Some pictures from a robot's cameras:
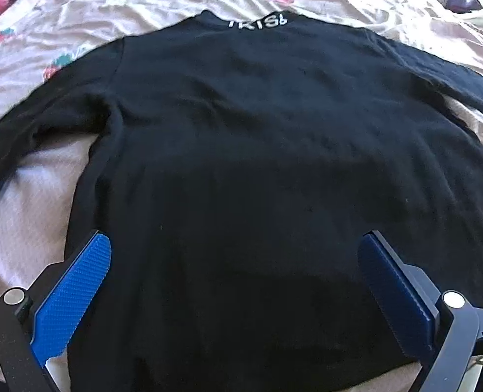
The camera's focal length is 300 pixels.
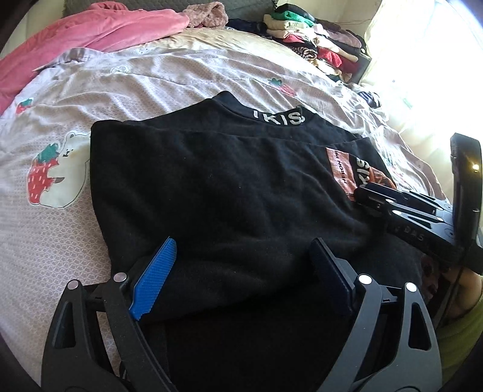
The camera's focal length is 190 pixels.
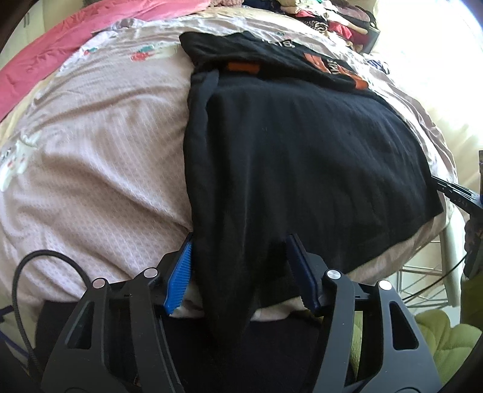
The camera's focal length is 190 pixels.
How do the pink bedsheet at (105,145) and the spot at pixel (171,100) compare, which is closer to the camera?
pink bedsheet at (105,145)
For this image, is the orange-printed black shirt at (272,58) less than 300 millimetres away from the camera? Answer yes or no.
yes
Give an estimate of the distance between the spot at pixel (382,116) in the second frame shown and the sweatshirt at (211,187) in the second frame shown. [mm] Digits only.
1704
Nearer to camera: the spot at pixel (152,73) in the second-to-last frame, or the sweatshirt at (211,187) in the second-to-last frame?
sweatshirt at (211,187) in the second-to-last frame
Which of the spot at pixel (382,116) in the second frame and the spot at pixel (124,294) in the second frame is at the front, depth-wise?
spot at pixel (124,294) in the second frame
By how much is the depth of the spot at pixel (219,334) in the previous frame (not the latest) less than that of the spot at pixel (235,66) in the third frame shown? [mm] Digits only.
123
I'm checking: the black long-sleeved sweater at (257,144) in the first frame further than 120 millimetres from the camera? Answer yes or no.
yes
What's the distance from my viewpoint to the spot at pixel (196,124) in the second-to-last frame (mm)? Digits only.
171
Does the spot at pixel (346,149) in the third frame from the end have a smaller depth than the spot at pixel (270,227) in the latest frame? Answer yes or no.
no
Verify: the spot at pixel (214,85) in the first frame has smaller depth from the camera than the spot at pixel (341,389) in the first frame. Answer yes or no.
no
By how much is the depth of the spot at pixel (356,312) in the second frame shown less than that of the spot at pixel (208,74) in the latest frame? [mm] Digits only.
122
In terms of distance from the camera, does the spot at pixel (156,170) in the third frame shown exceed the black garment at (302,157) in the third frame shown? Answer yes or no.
no
